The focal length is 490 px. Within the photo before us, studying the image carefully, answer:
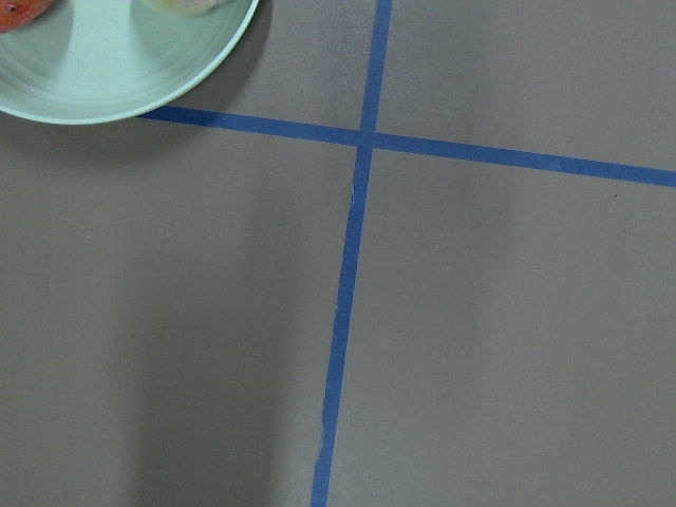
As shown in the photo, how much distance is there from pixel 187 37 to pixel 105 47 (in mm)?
53

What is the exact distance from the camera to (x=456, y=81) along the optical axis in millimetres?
317

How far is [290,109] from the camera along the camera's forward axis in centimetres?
31.4

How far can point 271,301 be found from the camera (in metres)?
0.311

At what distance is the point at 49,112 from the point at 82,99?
0.86 inches

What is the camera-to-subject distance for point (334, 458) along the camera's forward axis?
0.309 m

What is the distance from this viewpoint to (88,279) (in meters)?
0.309

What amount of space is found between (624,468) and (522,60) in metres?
0.272

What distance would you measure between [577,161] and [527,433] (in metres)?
0.179

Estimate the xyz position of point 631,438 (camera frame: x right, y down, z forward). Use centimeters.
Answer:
(18.9, 12.1, 31.3)

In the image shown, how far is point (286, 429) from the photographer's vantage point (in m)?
0.309

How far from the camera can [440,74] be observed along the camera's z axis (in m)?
0.317

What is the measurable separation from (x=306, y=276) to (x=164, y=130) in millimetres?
131

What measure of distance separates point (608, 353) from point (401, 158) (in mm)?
183

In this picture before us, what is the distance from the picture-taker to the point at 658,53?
1.048 ft

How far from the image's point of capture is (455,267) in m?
0.314

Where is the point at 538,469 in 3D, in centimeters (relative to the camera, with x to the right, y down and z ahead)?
(12.8, 14.0, 31.1)

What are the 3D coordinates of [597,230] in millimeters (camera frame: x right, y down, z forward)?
(168, -14, 316)
